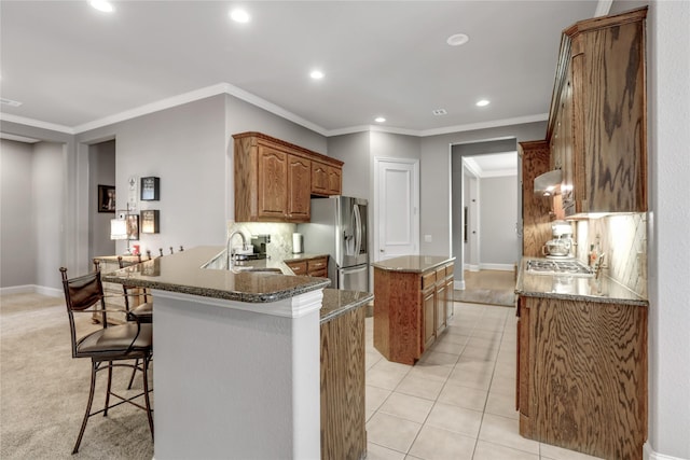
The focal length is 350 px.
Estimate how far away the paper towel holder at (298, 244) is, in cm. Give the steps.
Edge pixels: (297, 232), (298, 254)
True span ≈ 32.2 cm
Apparent span = sqrt((298 - 297)^2 + (254 - 232)^2) = 22 px
Depth = focal length * true span / apparent span = 350 * 32.2 / 22 = 512.3 cm
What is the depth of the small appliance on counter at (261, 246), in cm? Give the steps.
Edge pixels: (260, 234), (260, 258)
True span ≈ 30.7 cm
Apparent span = 258 - 234 = 24 px
Depth = focal length * true span / apparent span = 350 * 30.7 / 24 = 447.7 cm
